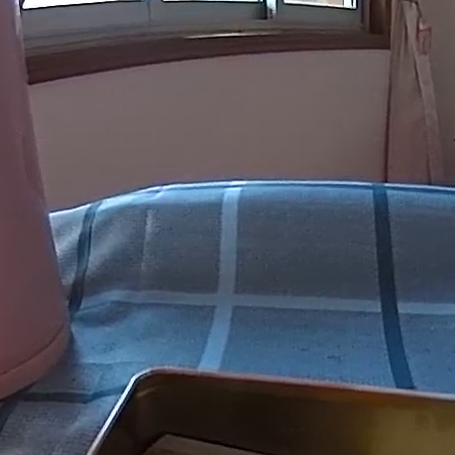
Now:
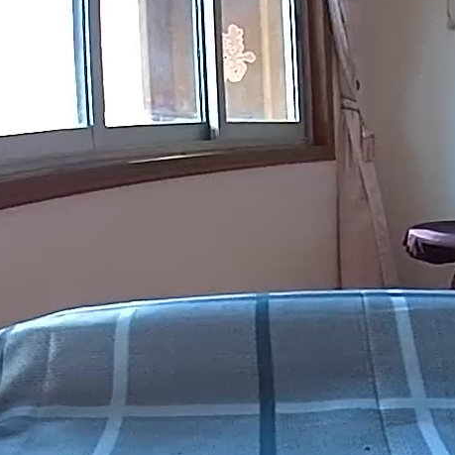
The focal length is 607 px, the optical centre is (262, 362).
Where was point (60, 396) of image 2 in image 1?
[160, 279]
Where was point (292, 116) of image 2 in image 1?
[348, 2]
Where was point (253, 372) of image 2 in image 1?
[372, 266]
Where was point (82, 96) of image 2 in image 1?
out of view
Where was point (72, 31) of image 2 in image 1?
out of view
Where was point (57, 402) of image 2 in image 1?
[157, 287]
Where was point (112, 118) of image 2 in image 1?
out of view
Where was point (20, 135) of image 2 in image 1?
[73, 6]
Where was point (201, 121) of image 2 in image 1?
[258, 0]
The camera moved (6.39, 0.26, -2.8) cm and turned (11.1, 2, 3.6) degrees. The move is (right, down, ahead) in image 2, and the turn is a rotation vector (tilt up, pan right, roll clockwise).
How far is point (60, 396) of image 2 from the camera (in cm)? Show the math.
Same point in image 1: (160, 279)
Lens distortion: too large to triangulate
Estimated depth ≈ 42.3 cm
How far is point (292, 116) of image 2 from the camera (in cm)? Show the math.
Same point in image 1: (348, 2)
Lens distortion: too large to triangulate
Estimated depth ≈ 223.0 cm
